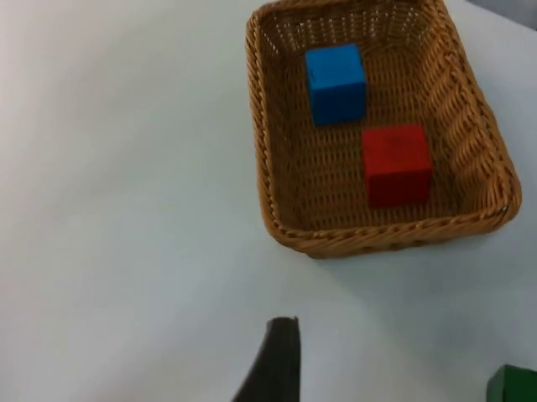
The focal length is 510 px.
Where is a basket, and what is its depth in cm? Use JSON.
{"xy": [315, 211], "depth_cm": 45.5}
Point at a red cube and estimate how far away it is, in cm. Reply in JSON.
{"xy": [398, 167], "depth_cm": 40.6}
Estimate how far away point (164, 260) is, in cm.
45.5
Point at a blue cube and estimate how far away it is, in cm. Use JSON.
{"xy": [336, 74], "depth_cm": 46.8}
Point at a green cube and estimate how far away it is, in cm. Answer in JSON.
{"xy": [513, 384], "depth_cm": 32.6}
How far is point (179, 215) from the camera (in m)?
0.479
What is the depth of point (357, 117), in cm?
50.2
